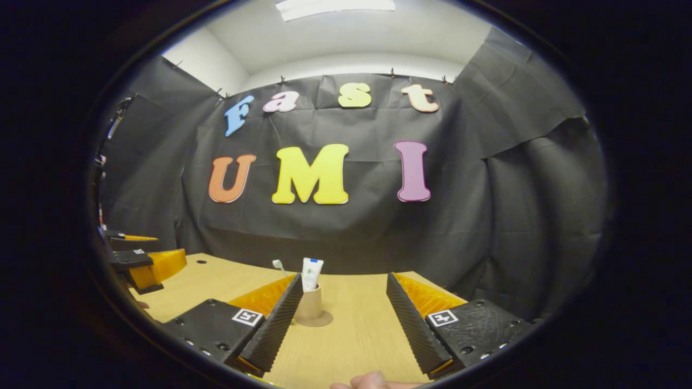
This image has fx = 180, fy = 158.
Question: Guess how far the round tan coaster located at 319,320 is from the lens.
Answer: 31.8 centimeters

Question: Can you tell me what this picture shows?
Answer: A fisheye view past two black and orange gripper jaws shows a light wooden table with a cup holding a tube and a toothbrush, in front of a black cloth with colorful letters on it.

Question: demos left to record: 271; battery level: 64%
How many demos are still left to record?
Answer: There are 271 demos left to record.

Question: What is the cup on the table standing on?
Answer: A round tan coaster

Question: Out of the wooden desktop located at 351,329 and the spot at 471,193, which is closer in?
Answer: the wooden desktop located at 351,329

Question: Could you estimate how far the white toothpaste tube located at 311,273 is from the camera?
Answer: 35.7 centimeters

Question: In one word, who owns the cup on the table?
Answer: Unknown

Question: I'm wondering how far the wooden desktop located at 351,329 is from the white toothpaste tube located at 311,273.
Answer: 18.2 centimeters

